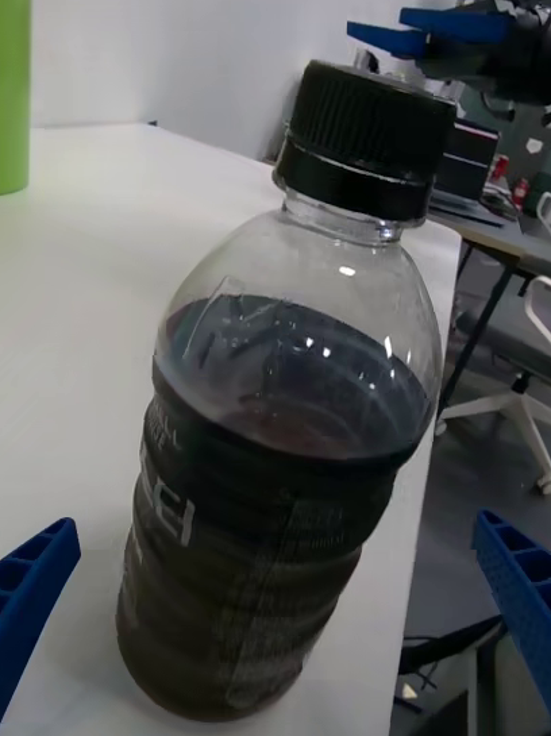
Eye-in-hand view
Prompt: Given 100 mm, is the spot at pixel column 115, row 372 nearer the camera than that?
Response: No

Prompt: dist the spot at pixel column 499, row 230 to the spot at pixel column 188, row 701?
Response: 1875 mm

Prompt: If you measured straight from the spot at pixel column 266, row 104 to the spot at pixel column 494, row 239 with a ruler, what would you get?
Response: 810 mm

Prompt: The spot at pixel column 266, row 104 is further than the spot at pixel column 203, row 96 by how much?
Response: 344 mm

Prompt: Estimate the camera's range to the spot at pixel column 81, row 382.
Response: 292 mm

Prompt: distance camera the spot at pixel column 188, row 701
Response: 156 mm

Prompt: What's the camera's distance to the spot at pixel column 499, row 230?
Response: 1770 mm

